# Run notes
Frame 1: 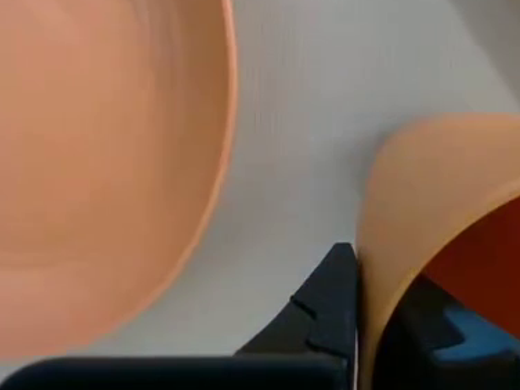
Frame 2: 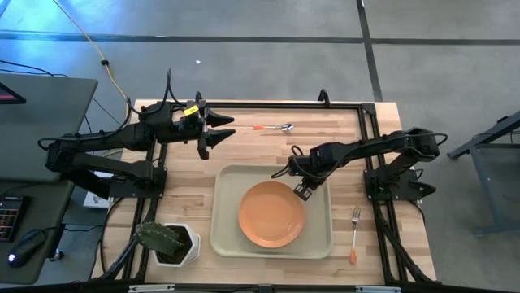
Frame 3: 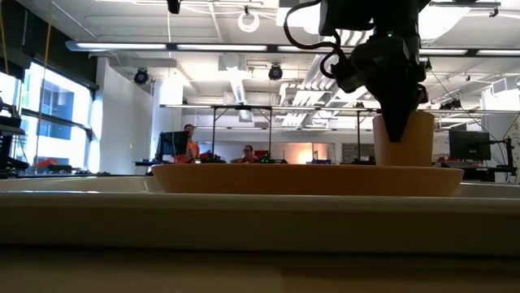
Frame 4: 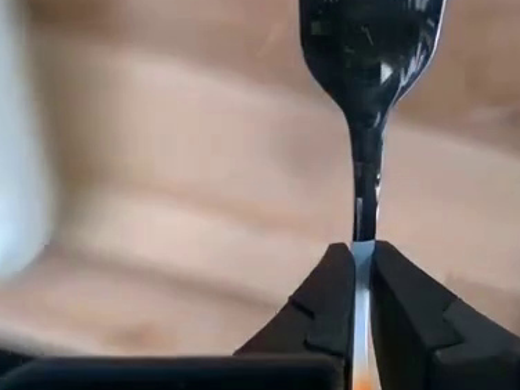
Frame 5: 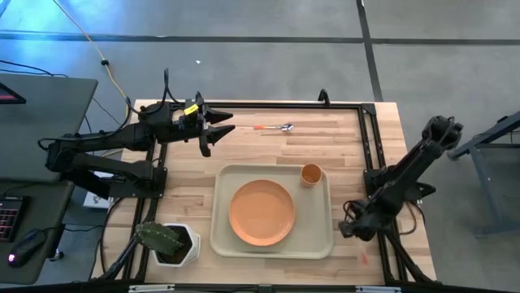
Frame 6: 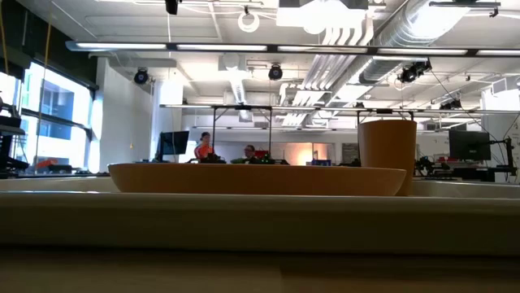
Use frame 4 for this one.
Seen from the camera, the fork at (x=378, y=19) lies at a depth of 8 cm.
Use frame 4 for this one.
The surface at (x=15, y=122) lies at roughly 15 cm from the camera.
